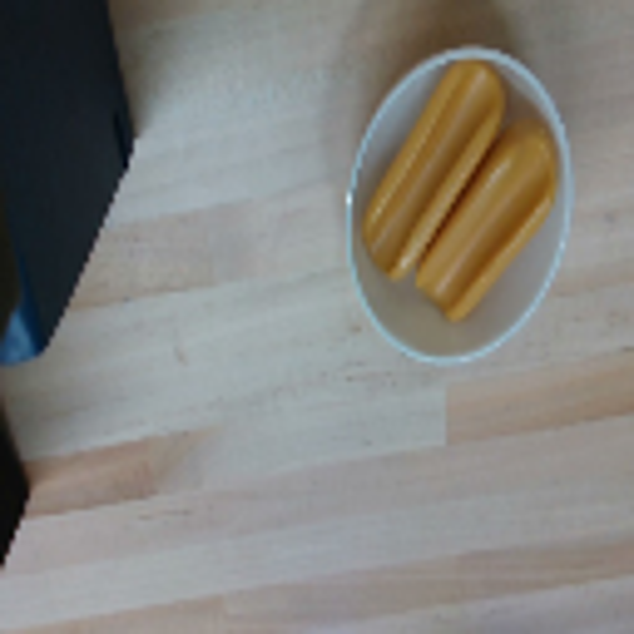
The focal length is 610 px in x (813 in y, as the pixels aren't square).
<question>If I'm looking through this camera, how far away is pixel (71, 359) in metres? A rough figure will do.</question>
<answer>~0.35 metres</answer>
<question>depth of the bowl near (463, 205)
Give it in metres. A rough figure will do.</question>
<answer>~0.29 metres</answer>
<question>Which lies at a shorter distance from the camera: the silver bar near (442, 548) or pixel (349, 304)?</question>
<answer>No silver bar visible</answer>
